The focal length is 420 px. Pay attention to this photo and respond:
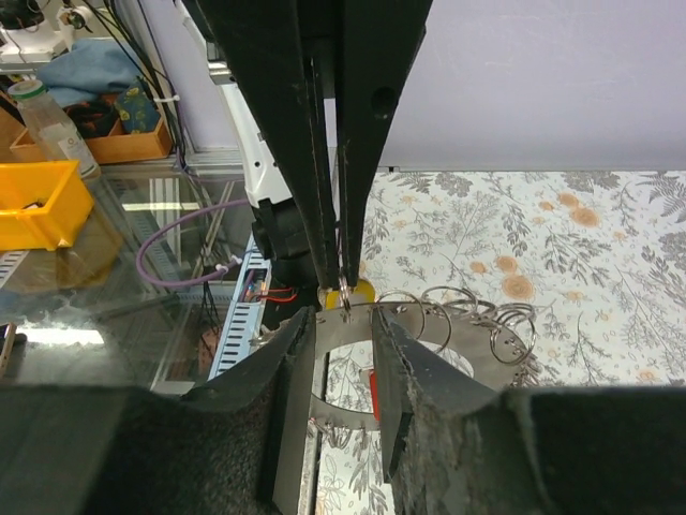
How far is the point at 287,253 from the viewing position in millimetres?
456

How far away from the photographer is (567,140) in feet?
2.36

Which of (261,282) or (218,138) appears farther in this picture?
(218,138)

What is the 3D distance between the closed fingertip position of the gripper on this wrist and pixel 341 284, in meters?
0.02

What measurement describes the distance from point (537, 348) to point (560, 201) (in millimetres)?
274

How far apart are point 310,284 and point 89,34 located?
1.01 metres

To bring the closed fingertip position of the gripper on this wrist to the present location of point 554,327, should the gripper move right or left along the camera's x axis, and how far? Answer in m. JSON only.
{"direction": "right", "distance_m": 0.246}

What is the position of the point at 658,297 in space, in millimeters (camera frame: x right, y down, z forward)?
(385, 44, 511)

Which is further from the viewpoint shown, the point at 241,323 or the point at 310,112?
the point at 241,323

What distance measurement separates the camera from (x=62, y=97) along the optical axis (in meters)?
0.80

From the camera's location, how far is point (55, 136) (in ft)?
2.15

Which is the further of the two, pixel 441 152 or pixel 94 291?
pixel 441 152

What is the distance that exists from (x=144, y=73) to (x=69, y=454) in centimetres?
76.4

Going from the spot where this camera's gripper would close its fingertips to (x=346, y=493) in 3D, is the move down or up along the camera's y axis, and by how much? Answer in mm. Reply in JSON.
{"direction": "down", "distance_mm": 195}

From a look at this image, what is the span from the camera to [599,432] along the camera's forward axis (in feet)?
0.10

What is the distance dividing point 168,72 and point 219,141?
138mm

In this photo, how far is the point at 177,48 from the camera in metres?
0.64

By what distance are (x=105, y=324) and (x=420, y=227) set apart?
442 millimetres

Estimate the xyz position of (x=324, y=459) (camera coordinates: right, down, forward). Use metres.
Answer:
(-0.022, 0.192, 0.407)

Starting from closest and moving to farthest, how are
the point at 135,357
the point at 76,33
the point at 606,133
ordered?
the point at 135,357
the point at 606,133
the point at 76,33

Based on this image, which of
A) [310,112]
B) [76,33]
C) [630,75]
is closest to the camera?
[310,112]

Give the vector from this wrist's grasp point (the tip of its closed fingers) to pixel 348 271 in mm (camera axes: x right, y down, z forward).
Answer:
(2, -15, 13)

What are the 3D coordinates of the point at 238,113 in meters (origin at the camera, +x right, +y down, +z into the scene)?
(-0.101, -0.139, 0.389)

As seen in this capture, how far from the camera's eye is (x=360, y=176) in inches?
5.30

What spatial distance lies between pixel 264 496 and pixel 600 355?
1.633 feet

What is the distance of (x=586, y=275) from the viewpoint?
0.54 m

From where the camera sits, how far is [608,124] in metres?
0.69
